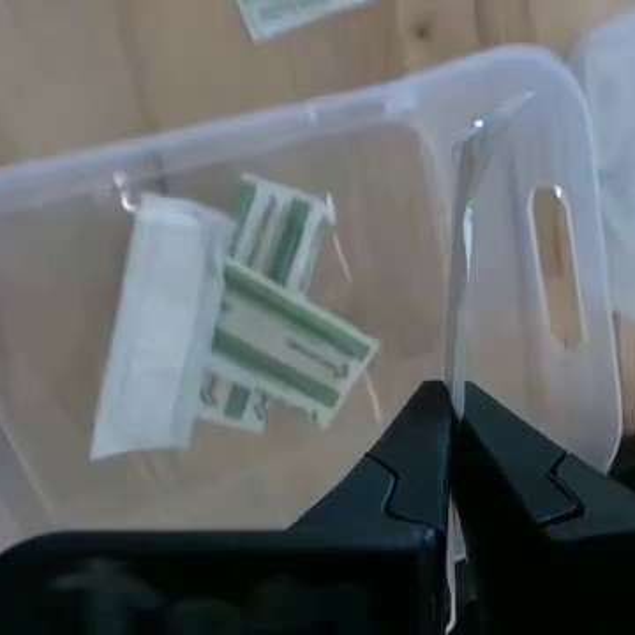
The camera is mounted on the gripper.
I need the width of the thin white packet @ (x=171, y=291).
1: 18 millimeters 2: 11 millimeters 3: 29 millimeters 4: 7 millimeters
3
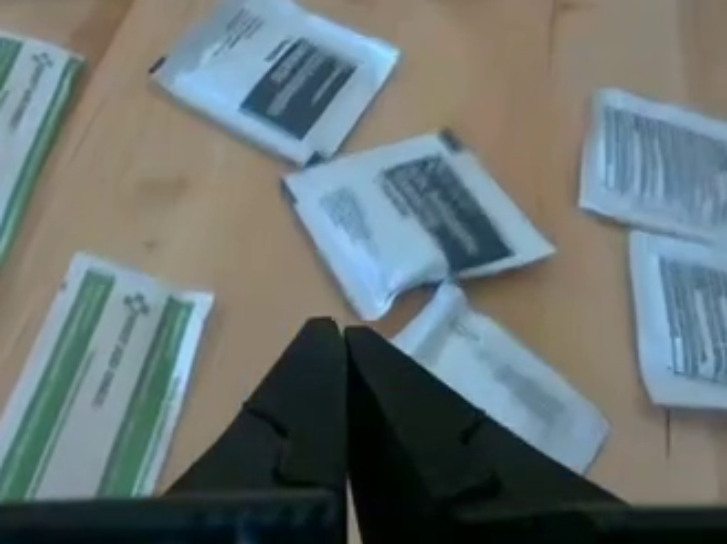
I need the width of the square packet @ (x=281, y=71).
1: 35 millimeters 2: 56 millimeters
2
